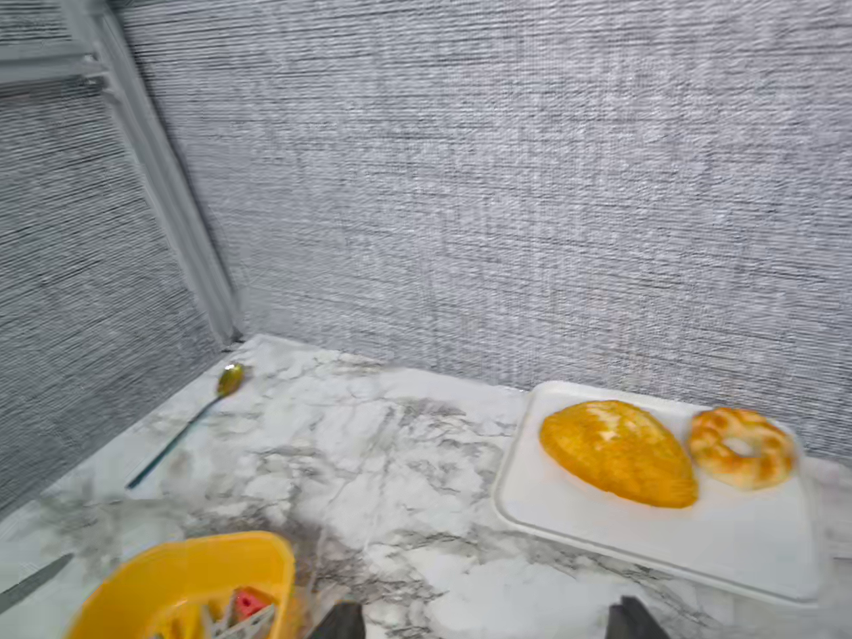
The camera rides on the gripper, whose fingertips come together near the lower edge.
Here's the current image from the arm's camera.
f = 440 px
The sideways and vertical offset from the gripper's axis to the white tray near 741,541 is 24 centimetres right and 23 centimetres down.
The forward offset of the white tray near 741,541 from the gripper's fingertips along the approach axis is 25 centimetres.
